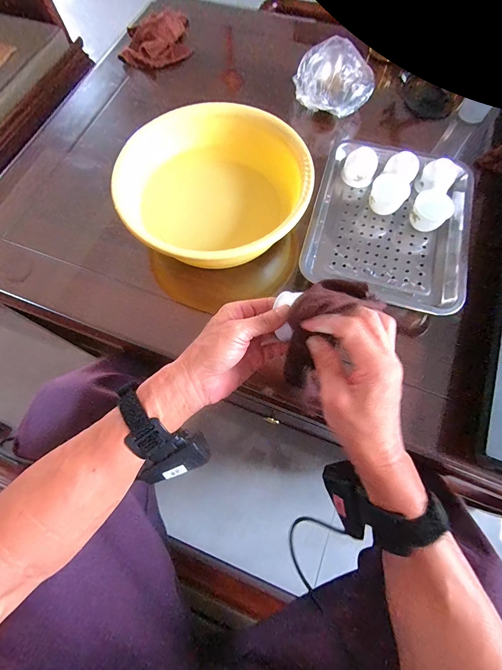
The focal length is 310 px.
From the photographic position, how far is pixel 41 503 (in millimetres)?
267

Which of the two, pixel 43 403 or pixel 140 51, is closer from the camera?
pixel 43 403

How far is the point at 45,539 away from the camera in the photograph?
26.9 cm

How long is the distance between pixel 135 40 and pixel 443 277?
803 mm

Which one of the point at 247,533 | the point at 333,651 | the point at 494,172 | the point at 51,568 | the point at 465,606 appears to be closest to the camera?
the point at 465,606

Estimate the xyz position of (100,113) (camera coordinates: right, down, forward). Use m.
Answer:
(-0.311, -0.456, 0.644)

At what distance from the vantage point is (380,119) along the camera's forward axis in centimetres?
70.2

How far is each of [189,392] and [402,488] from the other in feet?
0.66

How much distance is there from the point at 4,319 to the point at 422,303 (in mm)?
1540

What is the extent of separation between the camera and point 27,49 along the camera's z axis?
2.834 feet

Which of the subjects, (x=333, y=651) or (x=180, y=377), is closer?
(x=180, y=377)

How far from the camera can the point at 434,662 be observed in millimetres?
245

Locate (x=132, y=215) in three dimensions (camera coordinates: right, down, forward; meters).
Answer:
(-0.178, -0.180, 0.470)

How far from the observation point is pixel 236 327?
0.30 meters

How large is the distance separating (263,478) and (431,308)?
2.244 feet

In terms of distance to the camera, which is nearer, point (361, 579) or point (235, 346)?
point (235, 346)

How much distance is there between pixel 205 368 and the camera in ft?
0.97

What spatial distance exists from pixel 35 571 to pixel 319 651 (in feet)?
1.00

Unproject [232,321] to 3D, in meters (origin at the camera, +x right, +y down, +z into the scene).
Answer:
(-0.018, -0.013, 0.308)

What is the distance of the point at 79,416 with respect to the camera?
1.202 ft

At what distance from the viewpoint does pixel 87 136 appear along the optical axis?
0.62m

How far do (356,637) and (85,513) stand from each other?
31.4 centimetres

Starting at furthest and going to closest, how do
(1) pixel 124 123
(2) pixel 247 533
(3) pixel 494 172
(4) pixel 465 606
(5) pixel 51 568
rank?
(2) pixel 247 533 > (1) pixel 124 123 > (3) pixel 494 172 > (5) pixel 51 568 > (4) pixel 465 606
